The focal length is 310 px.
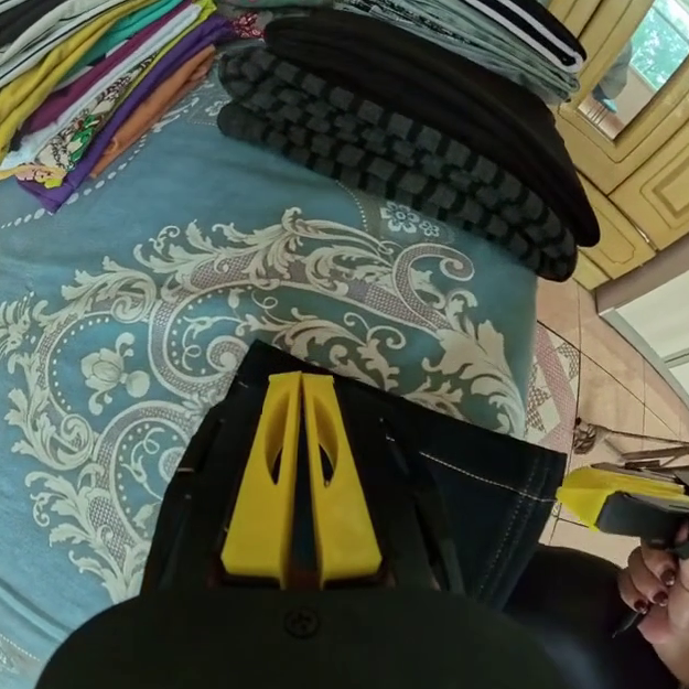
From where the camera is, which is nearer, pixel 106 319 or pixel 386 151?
pixel 106 319

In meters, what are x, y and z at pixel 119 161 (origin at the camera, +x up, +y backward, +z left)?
(0.297, -0.353, 0.328)

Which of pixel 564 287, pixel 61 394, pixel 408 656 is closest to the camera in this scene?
pixel 408 656

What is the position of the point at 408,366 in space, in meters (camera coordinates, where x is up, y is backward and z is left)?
(-0.022, -0.326, -0.068)

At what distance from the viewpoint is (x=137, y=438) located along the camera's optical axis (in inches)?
9.77

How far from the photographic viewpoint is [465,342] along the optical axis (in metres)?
0.35

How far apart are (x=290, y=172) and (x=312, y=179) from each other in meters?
0.03

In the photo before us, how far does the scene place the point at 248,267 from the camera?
1.087 feet

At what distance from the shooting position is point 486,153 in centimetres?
32.6

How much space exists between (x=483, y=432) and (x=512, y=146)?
34.4 cm

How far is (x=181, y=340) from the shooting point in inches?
11.42

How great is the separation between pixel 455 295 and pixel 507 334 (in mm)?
85

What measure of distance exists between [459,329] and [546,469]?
7.50 inches

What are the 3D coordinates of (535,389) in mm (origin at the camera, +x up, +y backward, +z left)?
(-187, -1334, -918)

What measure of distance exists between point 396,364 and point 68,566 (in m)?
0.42

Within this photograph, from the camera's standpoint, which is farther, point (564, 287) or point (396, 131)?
point (564, 287)

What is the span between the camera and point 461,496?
0.917ft

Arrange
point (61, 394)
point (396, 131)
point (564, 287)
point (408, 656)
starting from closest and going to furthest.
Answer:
1. point (408, 656)
2. point (61, 394)
3. point (396, 131)
4. point (564, 287)

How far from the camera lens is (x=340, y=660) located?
3.6cm

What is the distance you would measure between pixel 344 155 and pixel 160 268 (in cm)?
26.5

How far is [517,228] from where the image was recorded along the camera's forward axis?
37.3 centimetres

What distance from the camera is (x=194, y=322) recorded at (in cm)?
29.7
